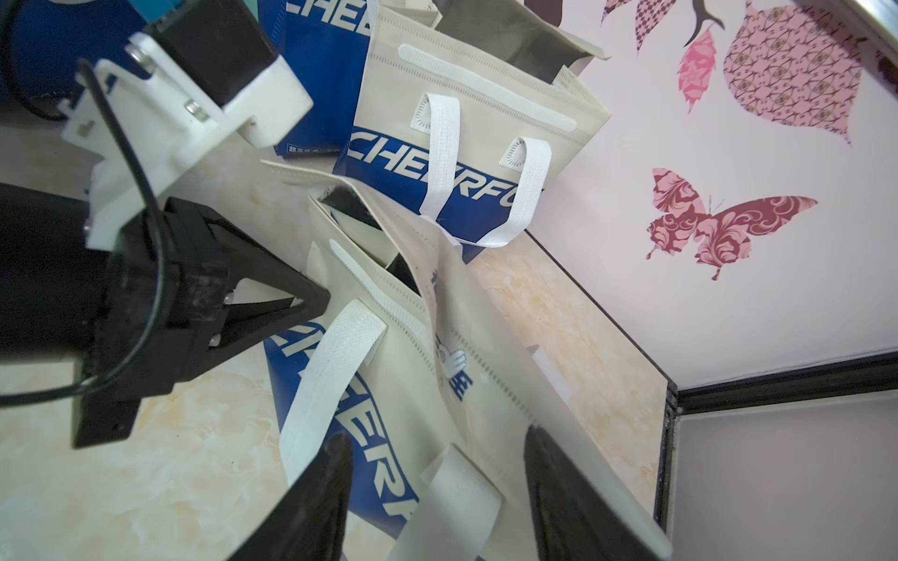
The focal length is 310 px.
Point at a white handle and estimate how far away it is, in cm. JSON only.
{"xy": [459, 491], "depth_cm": 12.1}
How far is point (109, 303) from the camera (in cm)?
11.1
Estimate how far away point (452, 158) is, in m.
0.256
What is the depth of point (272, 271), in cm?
16.5
